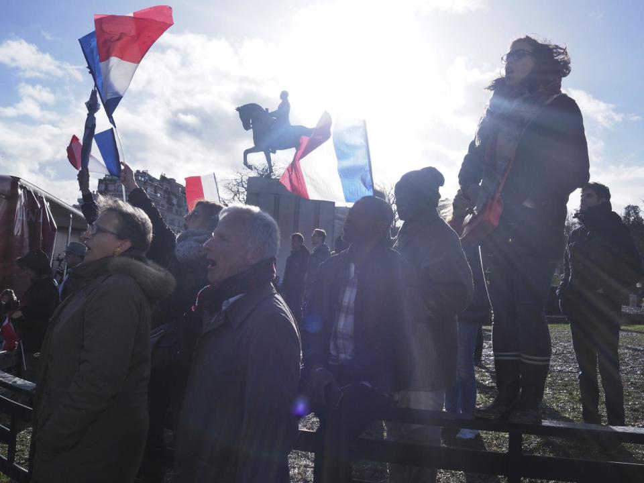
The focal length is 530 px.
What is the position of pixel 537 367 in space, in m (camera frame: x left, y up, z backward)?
(-0.97, -0.57, -2.37)

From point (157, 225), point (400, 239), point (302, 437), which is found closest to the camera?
point (302, 437)

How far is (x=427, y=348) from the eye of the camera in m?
2.58

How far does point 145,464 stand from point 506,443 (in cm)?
280

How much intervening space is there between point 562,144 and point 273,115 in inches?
619

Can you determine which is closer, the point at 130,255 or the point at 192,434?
the point at 192,434

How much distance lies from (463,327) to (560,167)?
2.05m

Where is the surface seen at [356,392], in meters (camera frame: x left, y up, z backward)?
(-0.14, -0.60, -2.10)

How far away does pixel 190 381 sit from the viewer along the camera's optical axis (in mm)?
2078

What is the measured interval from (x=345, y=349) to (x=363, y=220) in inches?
23.6

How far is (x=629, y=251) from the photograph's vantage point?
383cm

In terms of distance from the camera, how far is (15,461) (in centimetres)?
417

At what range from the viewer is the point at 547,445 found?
3.92m

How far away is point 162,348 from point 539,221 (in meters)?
1.91

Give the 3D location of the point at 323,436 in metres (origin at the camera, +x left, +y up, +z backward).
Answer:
(-0.01, -0.81, -2.17)

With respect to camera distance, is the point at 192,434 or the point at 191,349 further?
the point at 191,349

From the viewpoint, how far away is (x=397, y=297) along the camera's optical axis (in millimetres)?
2344

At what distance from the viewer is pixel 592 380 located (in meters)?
3.90

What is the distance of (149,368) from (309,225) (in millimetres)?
12361

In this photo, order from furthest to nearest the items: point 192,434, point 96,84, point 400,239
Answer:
point 96,84 > point 400,239 > point 192,434

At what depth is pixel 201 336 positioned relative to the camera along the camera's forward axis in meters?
2.08

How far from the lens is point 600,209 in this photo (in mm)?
3920

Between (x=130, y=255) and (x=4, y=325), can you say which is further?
(x=4, y=325)
